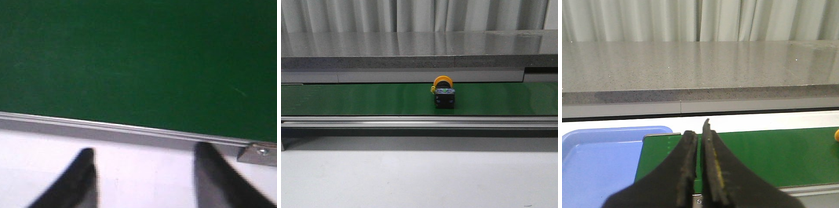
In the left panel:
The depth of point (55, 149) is 33 centimeters.
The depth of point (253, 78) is 27 centimeters.
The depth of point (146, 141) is 33 centimeters.
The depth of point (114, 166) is 33 centimeters.
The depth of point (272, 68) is 27 centimeters.
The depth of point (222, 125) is 26 centimeters.
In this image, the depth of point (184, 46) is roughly 28 centimeters.
